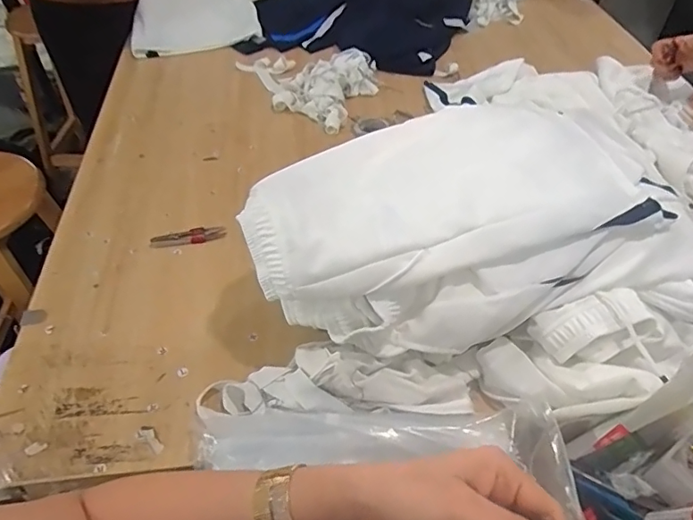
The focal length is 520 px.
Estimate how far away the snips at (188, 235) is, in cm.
75.1
